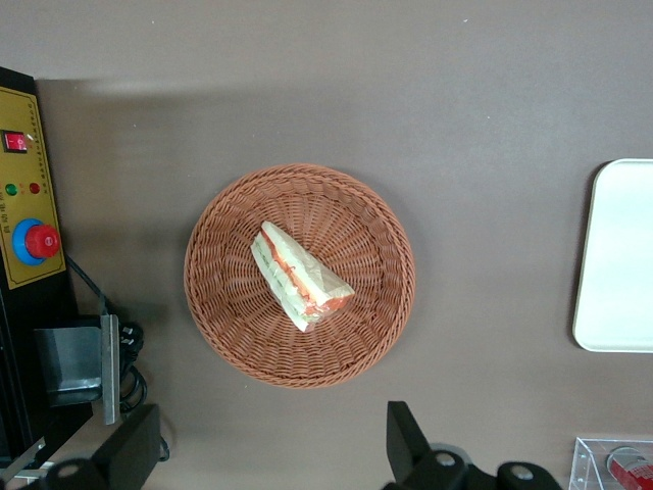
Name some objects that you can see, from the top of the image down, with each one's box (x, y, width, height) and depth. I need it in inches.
1. black yellow control box: [0, 68, 92, 401]; 19.3 in
2. white tray: [573, 159, 80, 193]; 21.6 in
3. brown wicker basket: [185, 163, 230, 225]; 20.7 in
4. wrapped sandwich: [251, 222, 103, 110]; 17.2 in
5. clear acrylic box: [569, 438, 84, 52]; 23.5 in

